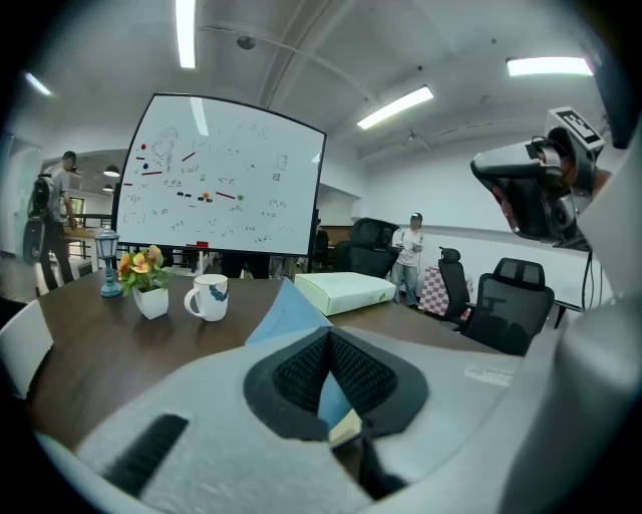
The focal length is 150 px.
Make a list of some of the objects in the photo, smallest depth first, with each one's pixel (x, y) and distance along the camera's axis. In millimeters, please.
- white mug: [211, 291], 263 mm
- black office chair: [368, 250], 884 mm
- black office chair: [450, 268], 1280 mm
- white chair: [204, 261], 2619 mm
- black office chair: [321, 239], 3819 mm

